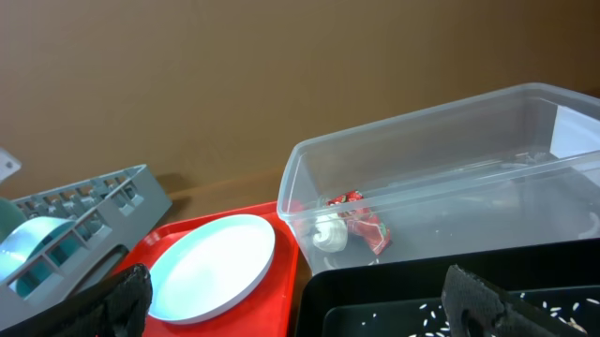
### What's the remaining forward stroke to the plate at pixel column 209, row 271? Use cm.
24.1

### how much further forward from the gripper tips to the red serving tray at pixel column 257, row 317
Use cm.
15.0

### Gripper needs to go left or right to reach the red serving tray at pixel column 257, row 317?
left

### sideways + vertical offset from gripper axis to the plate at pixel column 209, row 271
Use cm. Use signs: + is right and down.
-12.0, 22.5

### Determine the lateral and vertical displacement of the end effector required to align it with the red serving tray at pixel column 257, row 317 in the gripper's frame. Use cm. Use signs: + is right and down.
-4.2, 20.3

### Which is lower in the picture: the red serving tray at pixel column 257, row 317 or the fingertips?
the red serving tray at pixel column 257, row 317

